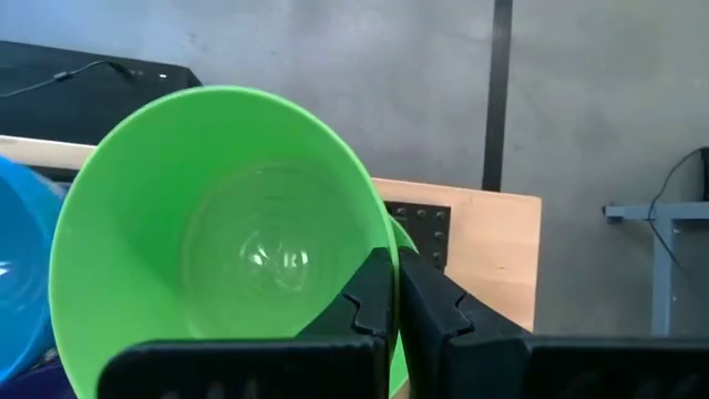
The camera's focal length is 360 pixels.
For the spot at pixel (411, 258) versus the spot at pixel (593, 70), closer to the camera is the spot at pixel (411, 258).
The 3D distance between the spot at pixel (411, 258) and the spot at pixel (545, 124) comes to 1020 millimeters.
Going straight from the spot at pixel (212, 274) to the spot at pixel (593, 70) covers 1184 millimeters.
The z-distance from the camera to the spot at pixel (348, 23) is 995 millimeters.
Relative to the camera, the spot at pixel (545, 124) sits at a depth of 965 millimeters.
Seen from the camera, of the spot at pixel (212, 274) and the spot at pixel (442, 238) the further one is the spot at pixel (442, 238).
